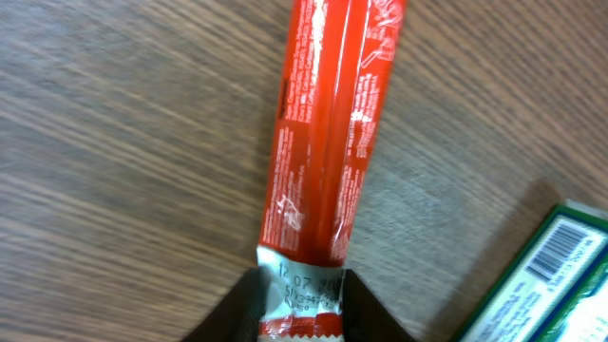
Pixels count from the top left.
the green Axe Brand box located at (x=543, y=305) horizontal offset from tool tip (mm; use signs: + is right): +91
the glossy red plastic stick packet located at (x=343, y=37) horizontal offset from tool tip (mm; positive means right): +10
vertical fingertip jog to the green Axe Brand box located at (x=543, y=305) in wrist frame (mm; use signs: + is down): +23
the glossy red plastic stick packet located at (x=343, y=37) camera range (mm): 74
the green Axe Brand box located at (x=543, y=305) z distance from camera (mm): 114
